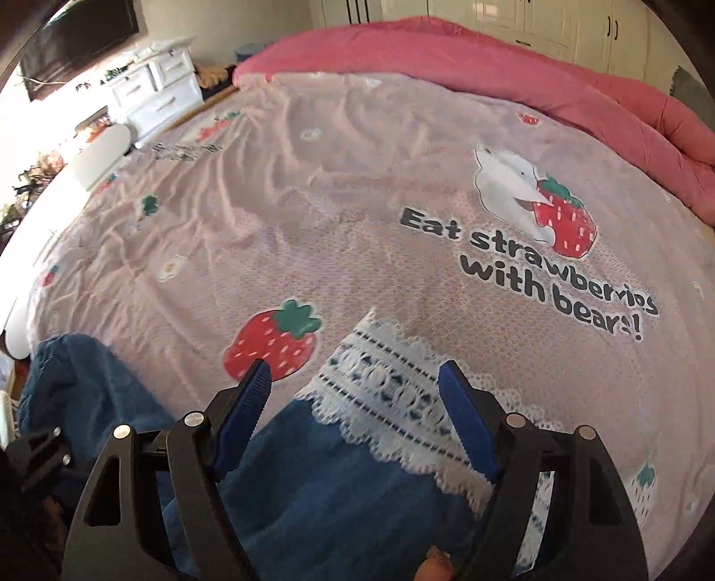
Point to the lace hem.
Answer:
[393, 402]

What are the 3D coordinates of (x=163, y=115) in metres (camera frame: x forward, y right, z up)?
(0.959, -1.027, 0.963)

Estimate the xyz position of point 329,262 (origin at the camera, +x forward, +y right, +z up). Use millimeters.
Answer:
(208, -20, 25)

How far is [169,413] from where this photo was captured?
0.149 m

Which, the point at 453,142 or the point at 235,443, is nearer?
the point at 235,443

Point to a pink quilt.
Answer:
(536, 76)

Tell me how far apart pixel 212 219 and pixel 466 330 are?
26.0 centimetres

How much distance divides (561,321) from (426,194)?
6.27 inches

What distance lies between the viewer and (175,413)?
150mm

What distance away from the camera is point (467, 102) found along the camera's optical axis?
1.105 ft

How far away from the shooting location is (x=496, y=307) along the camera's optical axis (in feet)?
0.555

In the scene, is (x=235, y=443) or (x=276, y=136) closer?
(x=235, y=443)

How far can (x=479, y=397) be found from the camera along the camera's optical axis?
83 millimetres

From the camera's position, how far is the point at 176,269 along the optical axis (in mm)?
229

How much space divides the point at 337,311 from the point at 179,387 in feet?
0.428

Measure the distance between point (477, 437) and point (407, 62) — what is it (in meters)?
0.611

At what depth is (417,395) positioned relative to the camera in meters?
0.140

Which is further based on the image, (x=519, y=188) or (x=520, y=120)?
(x=520, y=120)

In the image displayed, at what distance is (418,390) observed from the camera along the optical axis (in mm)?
142
